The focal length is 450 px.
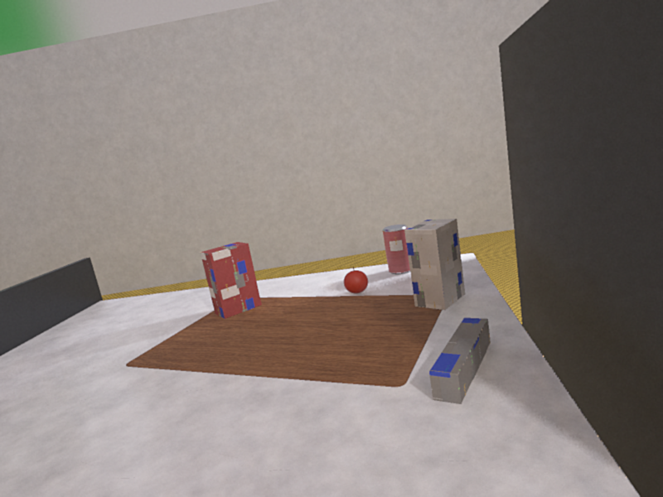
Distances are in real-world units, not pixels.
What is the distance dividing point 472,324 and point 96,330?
37.09 inches

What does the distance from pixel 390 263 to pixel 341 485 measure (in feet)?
2.448

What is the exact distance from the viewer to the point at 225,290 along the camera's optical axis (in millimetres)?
1053

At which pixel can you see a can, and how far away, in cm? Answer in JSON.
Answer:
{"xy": [396, 248], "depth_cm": 115.3}

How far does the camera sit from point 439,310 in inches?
34.97

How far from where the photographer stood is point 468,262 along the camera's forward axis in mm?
1166

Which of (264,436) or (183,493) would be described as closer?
(183,493)

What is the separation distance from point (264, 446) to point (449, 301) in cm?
48.4

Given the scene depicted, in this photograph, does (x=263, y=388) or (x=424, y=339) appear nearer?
(x=263, y=388)

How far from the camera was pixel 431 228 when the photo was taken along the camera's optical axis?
863mm

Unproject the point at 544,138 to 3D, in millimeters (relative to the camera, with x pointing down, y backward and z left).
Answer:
(-216, -876, -419)

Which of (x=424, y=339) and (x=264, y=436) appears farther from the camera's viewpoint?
(x=424, y=339)

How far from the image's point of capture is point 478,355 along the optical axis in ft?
2.151

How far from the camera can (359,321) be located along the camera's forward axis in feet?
2.956

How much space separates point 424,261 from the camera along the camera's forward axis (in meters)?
0.883

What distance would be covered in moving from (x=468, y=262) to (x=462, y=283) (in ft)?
0.832

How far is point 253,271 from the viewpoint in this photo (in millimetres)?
1093

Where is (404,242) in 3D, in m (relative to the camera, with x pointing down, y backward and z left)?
(-0.016, -1.152, -0.187)

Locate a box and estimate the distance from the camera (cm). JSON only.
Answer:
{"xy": [435, 262], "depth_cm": 86.8}
